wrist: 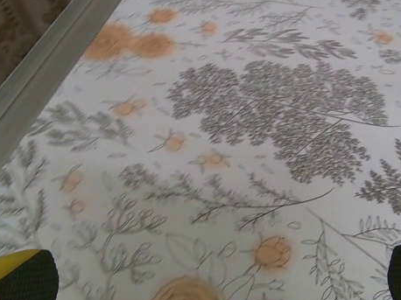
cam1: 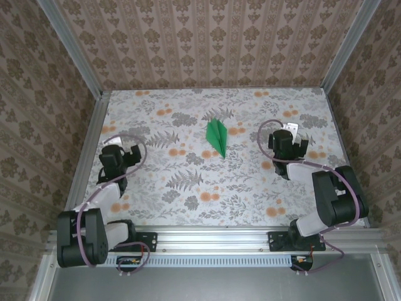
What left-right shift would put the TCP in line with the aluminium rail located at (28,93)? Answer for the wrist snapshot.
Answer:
Left: 15cm
